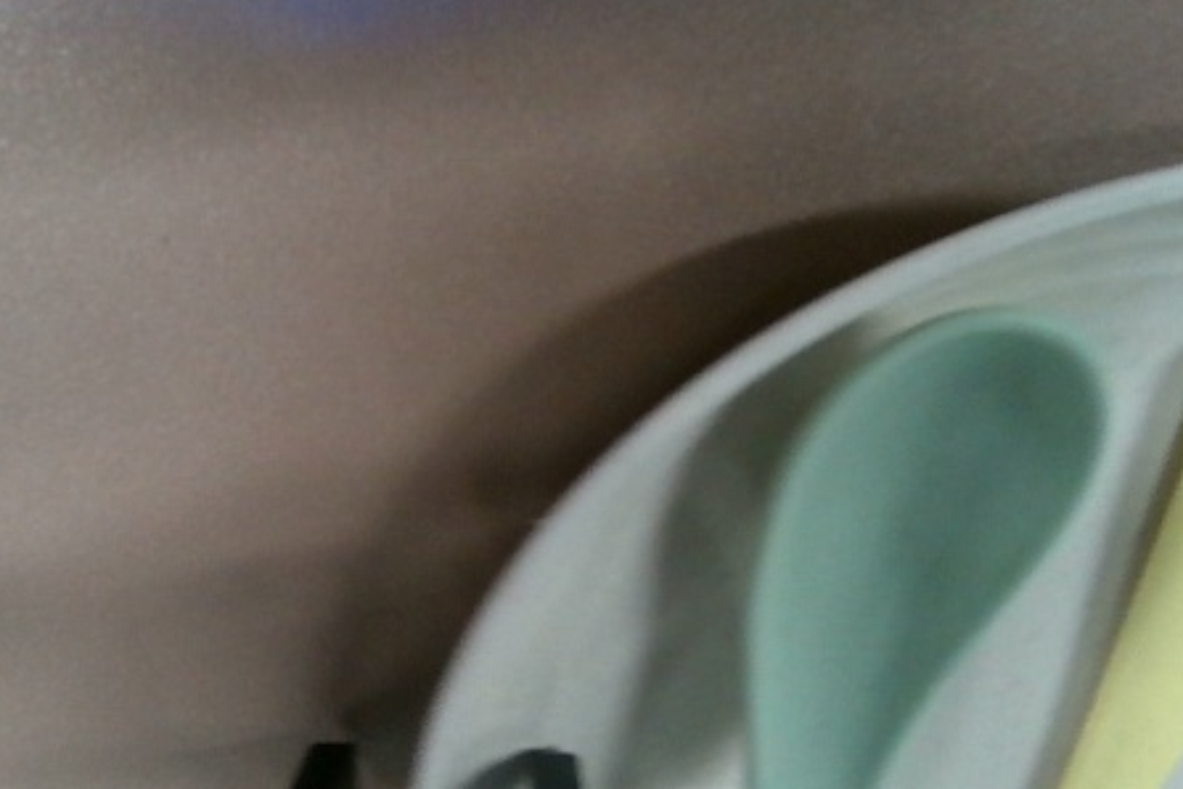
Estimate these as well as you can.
Operator: What would a ruler say the object at pixel (x=893, y=581) is, lengthwise?
Robot: 2.9 inches or so.
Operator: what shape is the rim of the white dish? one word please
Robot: round
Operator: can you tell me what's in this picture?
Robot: a blurry close-up of a round white dish holding a green spoon-like utensil and something yellow, sitting on a brownish surface, with dark gripper tips at the bottom edge.
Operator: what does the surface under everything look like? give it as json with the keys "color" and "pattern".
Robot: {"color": "brownish grey", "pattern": "plain"}
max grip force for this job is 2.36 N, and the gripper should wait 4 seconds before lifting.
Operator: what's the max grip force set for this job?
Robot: 2.36 N
